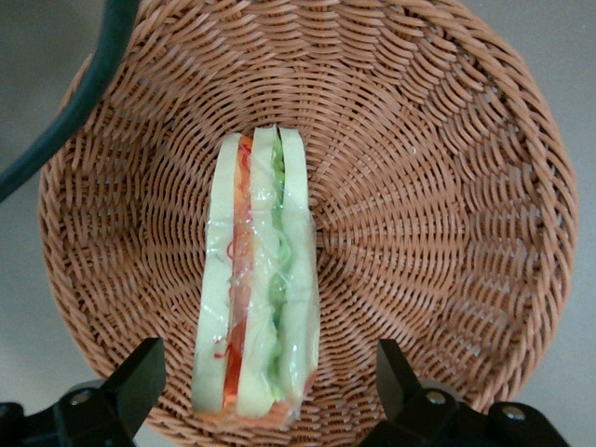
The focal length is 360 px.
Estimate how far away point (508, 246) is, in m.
0.20
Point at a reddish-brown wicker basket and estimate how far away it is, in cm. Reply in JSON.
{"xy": [447, 186], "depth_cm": 21.8}
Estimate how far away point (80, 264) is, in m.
0.23
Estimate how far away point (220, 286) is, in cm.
15.2
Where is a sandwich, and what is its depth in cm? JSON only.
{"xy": [256, 280], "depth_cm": 15.2}
